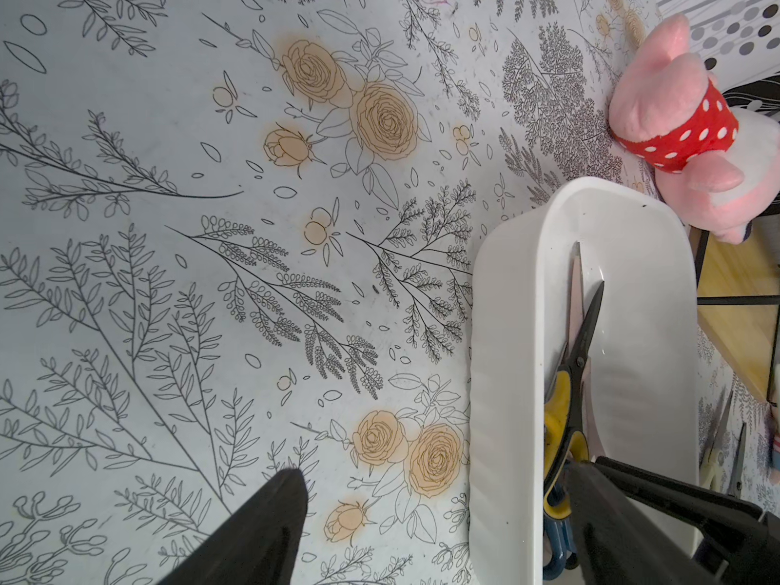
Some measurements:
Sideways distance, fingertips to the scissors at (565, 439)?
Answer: 85 mm to the right
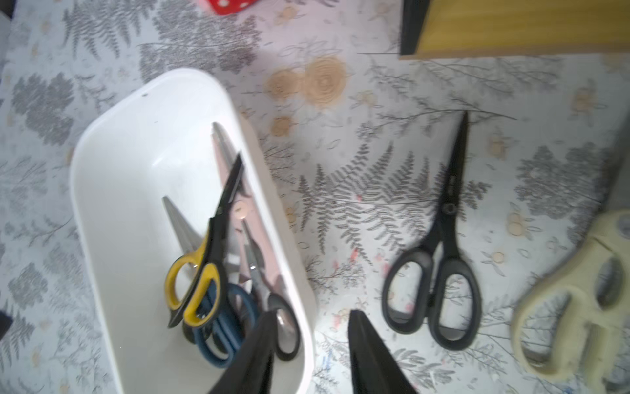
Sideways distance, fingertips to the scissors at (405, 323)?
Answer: 76 mm to the right
